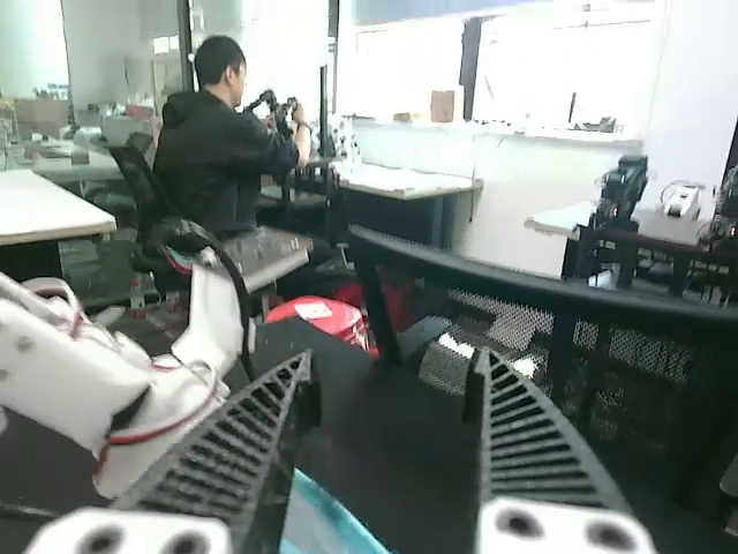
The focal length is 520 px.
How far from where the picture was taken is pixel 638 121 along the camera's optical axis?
2.063 meters

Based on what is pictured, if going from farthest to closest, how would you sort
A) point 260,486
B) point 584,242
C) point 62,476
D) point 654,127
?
point 654,127, point 584,242, point 62,476, point 260,486

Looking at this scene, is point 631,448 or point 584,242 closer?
point 631,448

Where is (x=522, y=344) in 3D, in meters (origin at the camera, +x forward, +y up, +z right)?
(0.552, -0.077, 0.170)

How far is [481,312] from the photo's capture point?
0.569 metres

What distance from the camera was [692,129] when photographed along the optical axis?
6.304ft

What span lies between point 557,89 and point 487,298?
2.026 m

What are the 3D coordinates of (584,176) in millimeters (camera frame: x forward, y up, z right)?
(2201, 399, 930)

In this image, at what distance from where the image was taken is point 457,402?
575mm

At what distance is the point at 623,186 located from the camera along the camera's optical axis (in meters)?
1.079

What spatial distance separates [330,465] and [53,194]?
1398 mm

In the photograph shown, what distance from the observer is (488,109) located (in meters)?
2.511

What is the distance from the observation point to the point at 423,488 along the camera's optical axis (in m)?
0.462

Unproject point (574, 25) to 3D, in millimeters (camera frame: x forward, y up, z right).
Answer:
(2164, 1010, 876)

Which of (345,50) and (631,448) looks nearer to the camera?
(631,448)

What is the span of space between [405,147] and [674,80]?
1293mm

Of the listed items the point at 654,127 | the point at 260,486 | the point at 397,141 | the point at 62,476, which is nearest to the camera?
the point at 260,486

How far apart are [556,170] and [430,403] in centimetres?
196.1

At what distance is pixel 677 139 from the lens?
196.1 centimetres

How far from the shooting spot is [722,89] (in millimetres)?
1823

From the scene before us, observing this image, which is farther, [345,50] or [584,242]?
[345,50]

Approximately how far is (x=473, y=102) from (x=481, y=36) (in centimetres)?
29.3

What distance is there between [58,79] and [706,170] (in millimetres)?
2829
